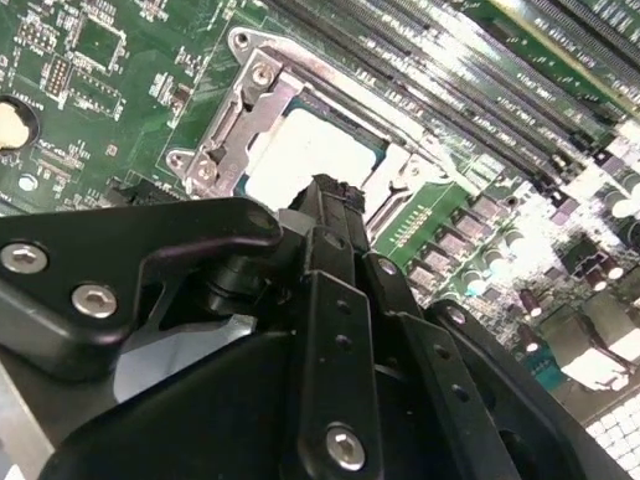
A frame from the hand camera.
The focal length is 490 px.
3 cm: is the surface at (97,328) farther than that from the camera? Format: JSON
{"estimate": true}
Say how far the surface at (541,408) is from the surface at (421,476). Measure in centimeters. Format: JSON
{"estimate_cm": 3.9}
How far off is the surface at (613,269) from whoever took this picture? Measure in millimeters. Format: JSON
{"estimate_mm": 210}
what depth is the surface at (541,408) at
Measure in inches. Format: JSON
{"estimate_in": 3.9}
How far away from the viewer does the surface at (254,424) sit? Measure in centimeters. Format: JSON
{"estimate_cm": 6.8}
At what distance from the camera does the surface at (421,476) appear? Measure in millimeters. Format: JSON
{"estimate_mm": 73}
